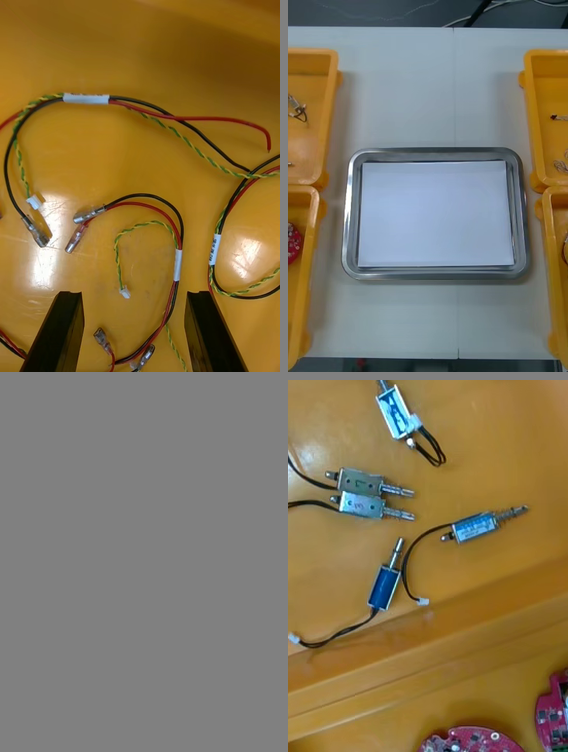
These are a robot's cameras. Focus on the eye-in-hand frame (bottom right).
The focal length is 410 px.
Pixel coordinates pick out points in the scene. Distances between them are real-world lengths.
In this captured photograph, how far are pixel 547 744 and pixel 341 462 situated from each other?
10.31 inches

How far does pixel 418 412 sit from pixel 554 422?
3.61 inches

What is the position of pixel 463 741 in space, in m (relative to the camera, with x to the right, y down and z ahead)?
(0.027, 0.132, 0.299)

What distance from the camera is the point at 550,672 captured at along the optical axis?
1.013 feet

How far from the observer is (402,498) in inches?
11.19

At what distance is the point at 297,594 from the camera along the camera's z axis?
28.9 centimetres

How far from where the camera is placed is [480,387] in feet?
0.909

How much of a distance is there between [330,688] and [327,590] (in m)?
0.080

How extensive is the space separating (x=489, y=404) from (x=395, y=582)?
13.5cm

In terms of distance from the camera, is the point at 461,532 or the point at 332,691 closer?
the point at 332,691

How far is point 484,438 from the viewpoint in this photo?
0.282 m

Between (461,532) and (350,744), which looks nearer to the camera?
(461,532)

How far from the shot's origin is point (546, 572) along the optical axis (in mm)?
282

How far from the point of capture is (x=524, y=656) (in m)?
0.239

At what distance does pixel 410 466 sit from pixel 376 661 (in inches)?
5.32

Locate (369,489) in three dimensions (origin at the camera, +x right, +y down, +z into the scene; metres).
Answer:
(-0.039, -0.050, 0.268)

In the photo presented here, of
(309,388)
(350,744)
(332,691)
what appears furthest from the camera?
(350,744)

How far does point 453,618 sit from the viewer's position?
0.258 m

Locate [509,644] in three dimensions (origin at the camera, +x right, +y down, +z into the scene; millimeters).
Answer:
(47, 46, 237)

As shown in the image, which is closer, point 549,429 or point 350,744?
point 549,429

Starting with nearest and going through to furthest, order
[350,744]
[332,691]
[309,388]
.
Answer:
[332,691], [309,388], [350,744]

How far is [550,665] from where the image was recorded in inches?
12.12
